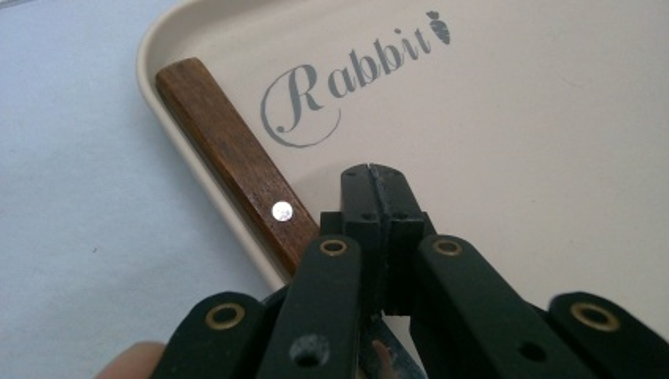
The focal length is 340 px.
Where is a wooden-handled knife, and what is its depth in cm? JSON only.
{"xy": [237, 166], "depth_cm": 10.0}
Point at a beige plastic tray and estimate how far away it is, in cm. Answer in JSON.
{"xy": [551, 142], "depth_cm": 14.2}
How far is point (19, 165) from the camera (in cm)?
10.4
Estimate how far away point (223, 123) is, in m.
0.105
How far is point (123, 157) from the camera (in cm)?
11.0
